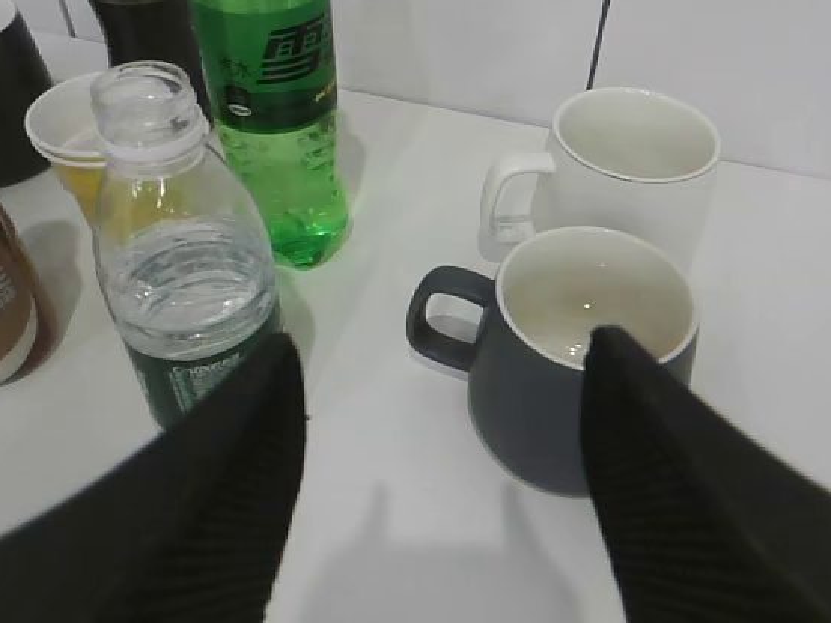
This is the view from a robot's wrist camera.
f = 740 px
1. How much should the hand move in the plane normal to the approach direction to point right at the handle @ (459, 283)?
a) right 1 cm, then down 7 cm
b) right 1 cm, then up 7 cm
a
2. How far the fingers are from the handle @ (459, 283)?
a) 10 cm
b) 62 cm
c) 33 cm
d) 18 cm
d
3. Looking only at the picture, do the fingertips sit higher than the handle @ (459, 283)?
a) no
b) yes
a
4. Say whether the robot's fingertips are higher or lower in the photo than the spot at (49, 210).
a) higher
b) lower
b
